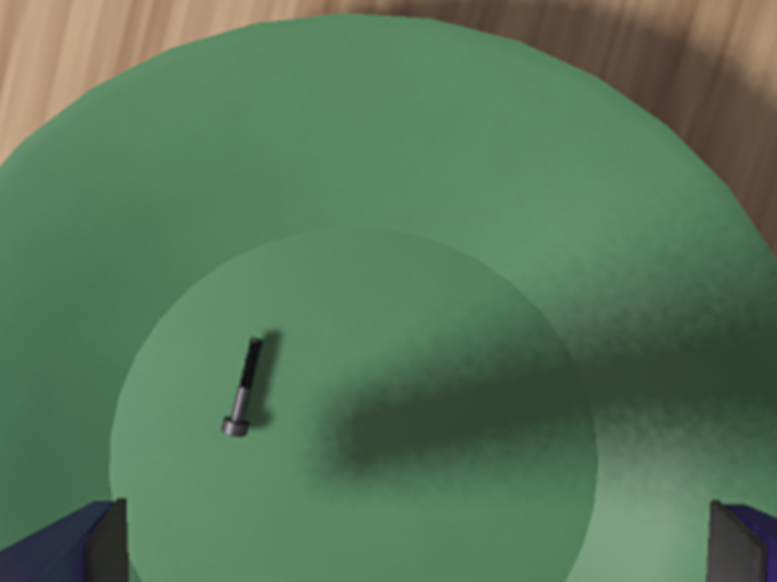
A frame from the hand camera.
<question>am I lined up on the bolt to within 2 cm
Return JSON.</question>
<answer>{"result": false}</answer>
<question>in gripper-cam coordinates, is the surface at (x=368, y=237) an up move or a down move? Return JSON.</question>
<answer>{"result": "up"}</answer>
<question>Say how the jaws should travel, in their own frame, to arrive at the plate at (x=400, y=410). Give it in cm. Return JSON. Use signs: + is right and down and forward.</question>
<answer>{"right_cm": -0.2, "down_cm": -1.6, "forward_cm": 3.3}</answer>
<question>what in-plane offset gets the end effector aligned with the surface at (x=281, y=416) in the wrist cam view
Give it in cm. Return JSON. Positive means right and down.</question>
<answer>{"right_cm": -2.7, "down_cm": -1.4}</answer>
